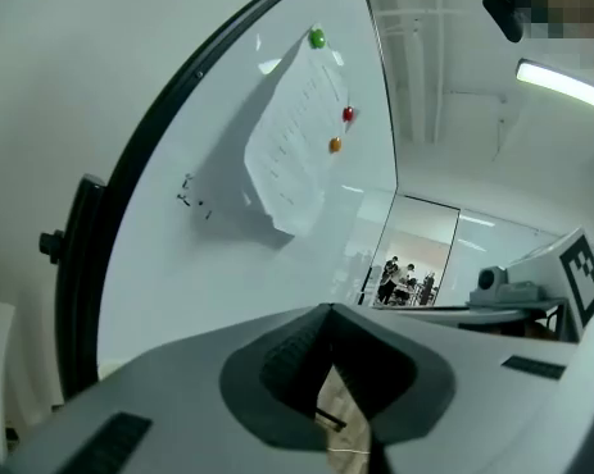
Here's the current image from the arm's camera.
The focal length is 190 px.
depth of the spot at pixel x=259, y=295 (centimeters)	32.7
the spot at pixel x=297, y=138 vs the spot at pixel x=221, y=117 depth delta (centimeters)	9.1
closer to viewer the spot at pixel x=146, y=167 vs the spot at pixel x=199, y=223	spot at pixel x=146, y=167
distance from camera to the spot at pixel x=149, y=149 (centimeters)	13.1
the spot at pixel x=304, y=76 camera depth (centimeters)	21.6
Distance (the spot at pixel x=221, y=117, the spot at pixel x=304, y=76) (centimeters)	14.6
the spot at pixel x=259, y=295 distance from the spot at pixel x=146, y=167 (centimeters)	25.2
